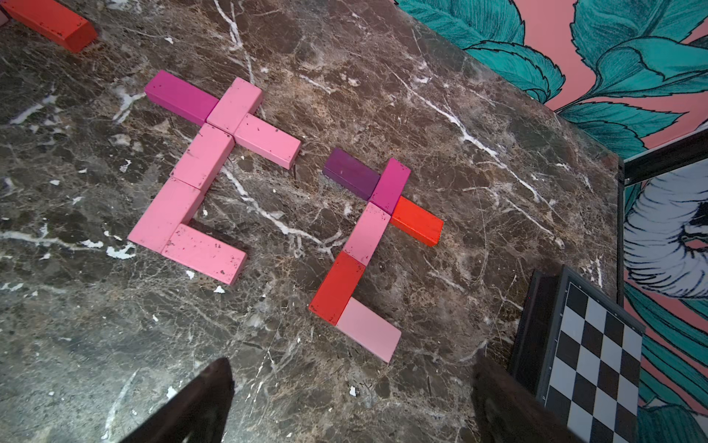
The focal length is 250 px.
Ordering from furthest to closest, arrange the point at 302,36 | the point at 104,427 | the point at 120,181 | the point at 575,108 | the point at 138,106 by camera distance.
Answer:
the point at 575,108
the point at 302,36
the point at 138,106
the point at 120,181
the point at 104,427

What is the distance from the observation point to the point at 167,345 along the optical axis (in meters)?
0.205

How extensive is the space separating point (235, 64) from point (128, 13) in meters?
0.116

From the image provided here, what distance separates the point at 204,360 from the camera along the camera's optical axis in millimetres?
209

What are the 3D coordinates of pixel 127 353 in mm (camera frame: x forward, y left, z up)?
(197, 177, -93)

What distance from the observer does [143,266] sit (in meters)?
0.214

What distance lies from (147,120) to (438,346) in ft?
1.202

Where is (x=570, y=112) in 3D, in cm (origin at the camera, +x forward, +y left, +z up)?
(44.9, -39.7, 19.4)

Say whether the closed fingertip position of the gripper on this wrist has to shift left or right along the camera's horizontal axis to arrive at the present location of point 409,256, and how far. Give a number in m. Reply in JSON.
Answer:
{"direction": "right", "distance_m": 0.065}

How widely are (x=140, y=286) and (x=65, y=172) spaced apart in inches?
4.54

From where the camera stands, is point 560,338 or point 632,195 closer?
point 560,338

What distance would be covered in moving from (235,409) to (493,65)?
57.9 cm

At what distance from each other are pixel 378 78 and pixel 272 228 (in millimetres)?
240

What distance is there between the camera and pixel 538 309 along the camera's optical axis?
0.960 ft

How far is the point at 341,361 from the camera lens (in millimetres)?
236

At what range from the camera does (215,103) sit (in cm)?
25.3

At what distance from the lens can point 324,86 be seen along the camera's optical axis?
12.26 inches

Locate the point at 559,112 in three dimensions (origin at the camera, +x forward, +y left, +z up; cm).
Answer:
(45.6, -38.3, 19.8)

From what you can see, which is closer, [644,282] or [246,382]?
[246,382]

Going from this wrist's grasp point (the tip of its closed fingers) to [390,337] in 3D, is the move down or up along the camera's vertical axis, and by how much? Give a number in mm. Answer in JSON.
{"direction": "down", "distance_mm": 48}

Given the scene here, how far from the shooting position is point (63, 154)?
21.9 cm

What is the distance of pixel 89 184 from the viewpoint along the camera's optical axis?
0.219m

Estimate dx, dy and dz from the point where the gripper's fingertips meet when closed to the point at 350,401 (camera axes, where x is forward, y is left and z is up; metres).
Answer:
(0.135, 0.001, -0.099)

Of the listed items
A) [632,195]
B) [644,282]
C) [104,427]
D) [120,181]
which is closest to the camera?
[104,427]

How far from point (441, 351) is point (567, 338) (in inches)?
5.39

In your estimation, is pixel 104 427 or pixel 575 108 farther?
pixel 575 108

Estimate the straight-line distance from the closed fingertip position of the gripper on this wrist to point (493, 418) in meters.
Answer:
0.048
